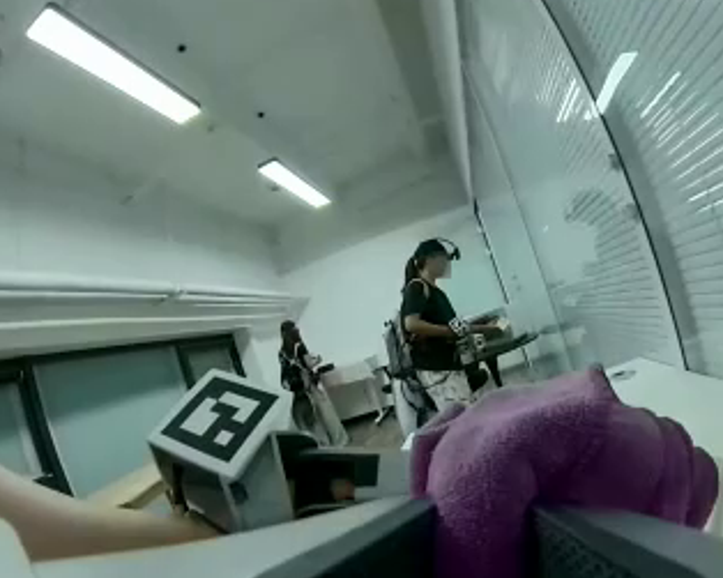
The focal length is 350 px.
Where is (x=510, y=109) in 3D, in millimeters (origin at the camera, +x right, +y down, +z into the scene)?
(540, -729, 1218)

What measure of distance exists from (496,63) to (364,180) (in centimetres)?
406.5

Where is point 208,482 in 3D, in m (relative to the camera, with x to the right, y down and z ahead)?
(-0.087, 0.099, 0.175)

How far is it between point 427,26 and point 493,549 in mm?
3437

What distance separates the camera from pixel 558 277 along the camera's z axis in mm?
1271

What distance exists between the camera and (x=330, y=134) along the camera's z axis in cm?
405.4

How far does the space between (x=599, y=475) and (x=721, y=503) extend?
17.4cm

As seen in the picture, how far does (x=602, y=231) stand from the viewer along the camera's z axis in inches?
28.06

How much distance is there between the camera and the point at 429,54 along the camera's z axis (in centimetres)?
305.0

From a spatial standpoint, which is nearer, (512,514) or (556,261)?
(512,514)

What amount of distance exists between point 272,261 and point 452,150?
3.11 m

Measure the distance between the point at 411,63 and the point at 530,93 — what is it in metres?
2.73

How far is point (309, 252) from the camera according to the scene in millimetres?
5398

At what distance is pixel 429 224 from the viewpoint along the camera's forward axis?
479.0cm

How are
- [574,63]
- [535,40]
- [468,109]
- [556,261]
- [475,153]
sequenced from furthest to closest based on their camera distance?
1. [475,153]
2. [468,109]
3. [556,261]
4. [535,40]
5. [574,63]

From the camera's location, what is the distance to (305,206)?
5325 millimetres

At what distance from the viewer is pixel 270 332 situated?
16.604 feet

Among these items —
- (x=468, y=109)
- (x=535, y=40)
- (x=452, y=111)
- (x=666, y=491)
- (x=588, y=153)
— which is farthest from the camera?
(x=452, y=111)

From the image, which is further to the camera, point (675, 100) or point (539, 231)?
point (539, 231)

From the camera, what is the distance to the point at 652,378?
0.48 metres

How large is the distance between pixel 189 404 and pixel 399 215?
490.4cm

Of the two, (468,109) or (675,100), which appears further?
(468,109)

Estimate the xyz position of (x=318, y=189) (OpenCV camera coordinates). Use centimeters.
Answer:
(-50.6, -111.8, 406.4)
